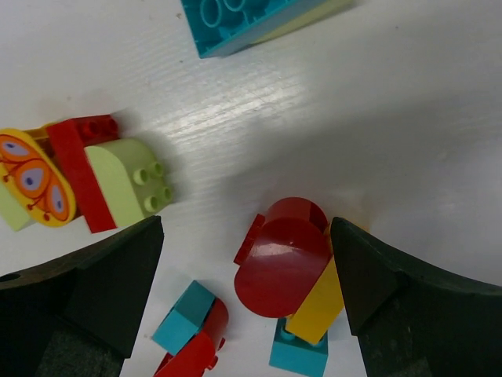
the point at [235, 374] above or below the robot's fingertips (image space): below
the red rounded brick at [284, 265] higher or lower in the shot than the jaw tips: lower
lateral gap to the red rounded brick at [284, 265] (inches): 0.8 to the right
